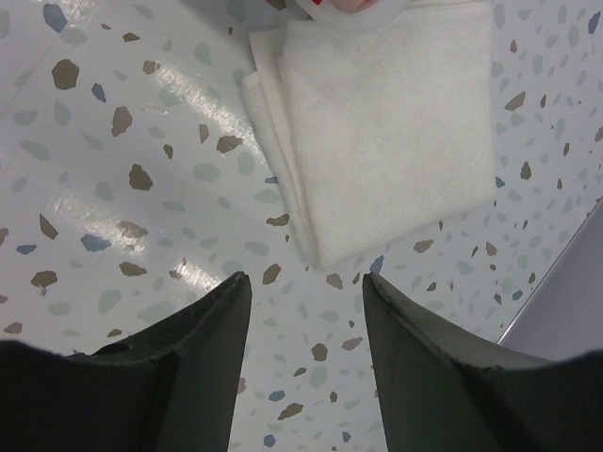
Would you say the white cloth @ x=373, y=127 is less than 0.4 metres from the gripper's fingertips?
yes
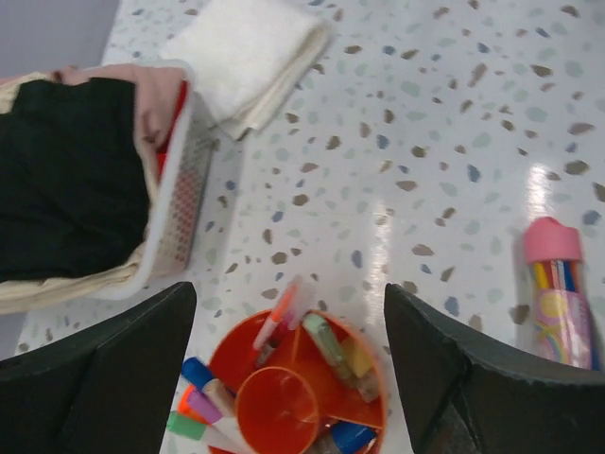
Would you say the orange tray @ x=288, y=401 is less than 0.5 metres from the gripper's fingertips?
yes
